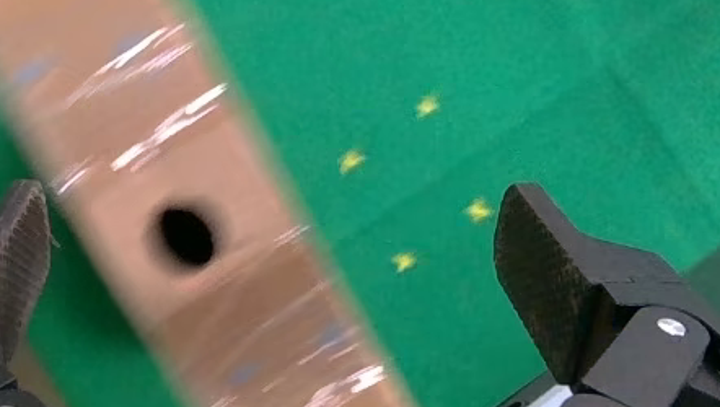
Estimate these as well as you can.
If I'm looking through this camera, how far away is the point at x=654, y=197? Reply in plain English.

The depth is 544 millimetres.

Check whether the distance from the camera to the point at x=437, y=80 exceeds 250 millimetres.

yes

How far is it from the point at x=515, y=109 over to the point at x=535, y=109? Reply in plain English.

About 15 millimetres.

